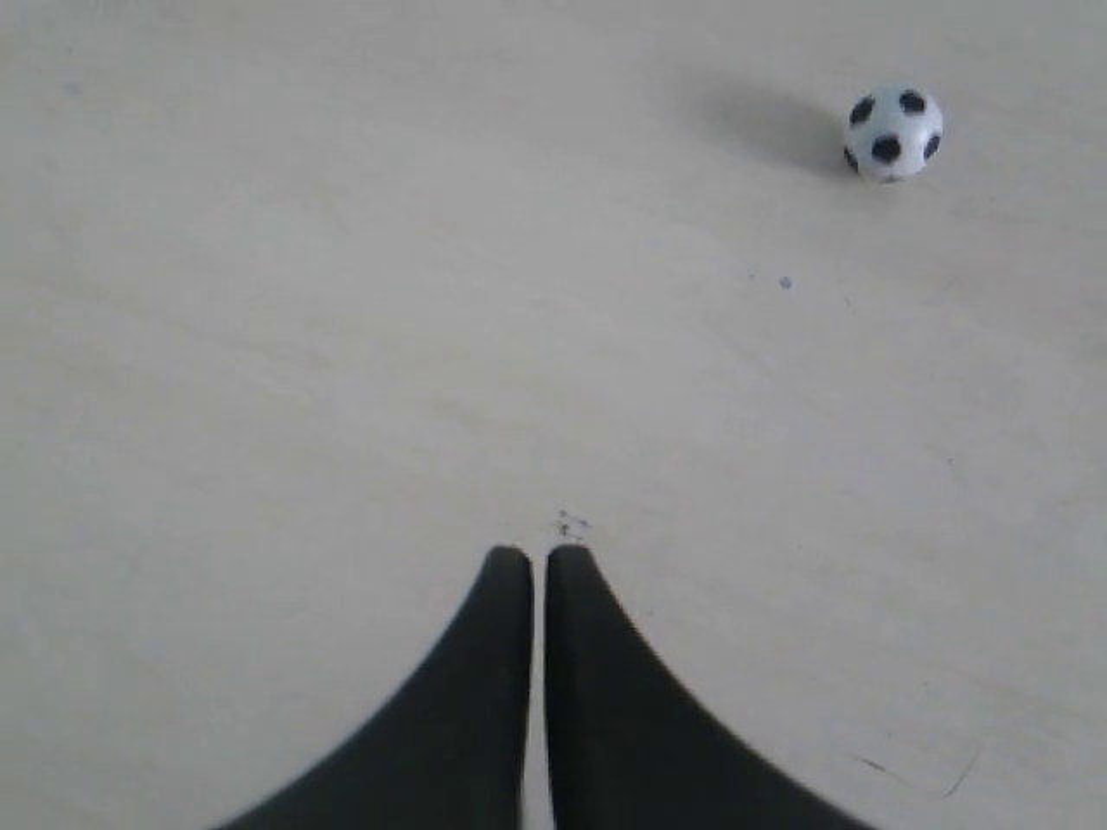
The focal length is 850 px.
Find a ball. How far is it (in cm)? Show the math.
Location: (895, 132)
Opposite edges: (893, 83), (893, 180)
Size in the image = 180 - 83 = 97 px
Real size ≈ 3.7 cm
Distance = focal length · real size / size in the image = 850 · 3.7 / 97 = 32.4 cm
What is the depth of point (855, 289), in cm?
33.2
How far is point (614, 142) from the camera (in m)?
0.365
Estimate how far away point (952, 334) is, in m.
0.322
